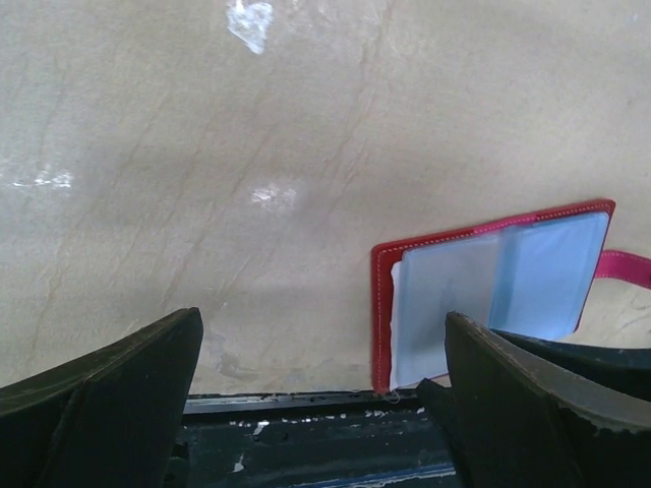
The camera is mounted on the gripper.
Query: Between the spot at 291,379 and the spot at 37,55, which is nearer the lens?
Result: spot at 37,55
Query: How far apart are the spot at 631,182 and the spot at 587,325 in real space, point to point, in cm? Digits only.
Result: 11.4
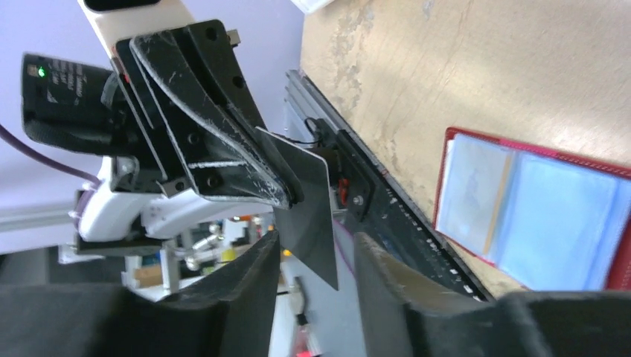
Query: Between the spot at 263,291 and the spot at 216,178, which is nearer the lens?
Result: spot at 263,291
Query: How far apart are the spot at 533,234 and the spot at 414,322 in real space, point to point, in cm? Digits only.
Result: 20.8
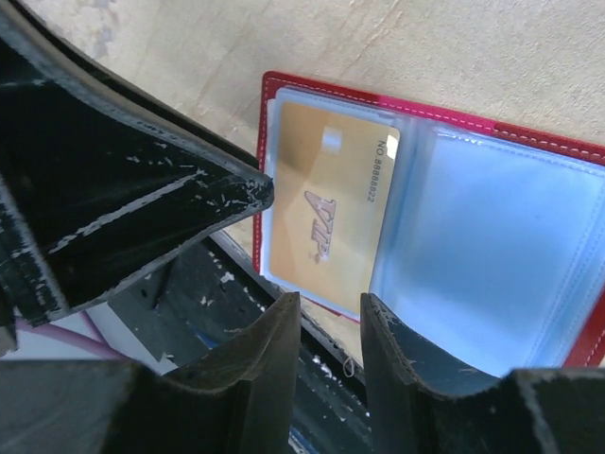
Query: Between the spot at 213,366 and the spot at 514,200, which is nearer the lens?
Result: spot at 213,366
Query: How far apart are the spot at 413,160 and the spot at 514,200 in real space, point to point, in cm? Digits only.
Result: 3.7
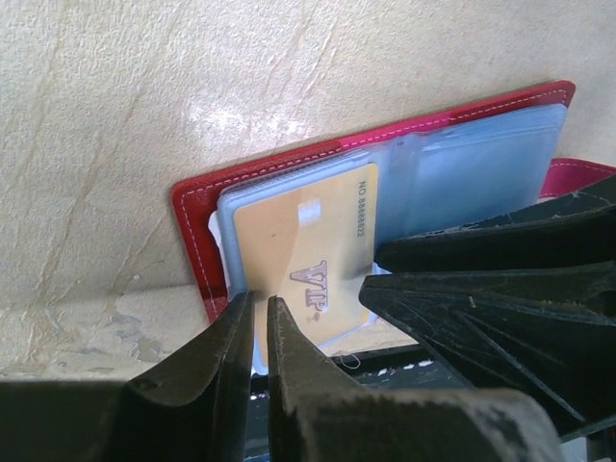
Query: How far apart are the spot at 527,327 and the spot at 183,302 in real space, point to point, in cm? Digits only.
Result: 11.6
